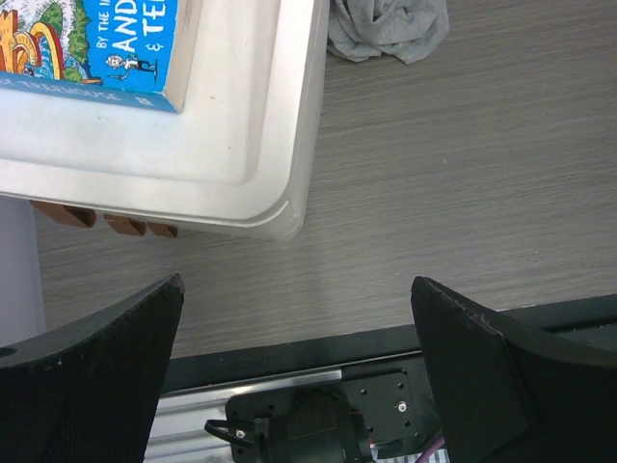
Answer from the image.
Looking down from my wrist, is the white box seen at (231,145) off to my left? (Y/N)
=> Y
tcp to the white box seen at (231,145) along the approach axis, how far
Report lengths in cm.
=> Still 6.6cm.
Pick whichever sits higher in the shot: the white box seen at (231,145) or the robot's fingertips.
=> In the shot, the white box seen at (231,145) appears higher than the robot's fingertips.
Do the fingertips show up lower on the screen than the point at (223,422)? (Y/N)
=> N.
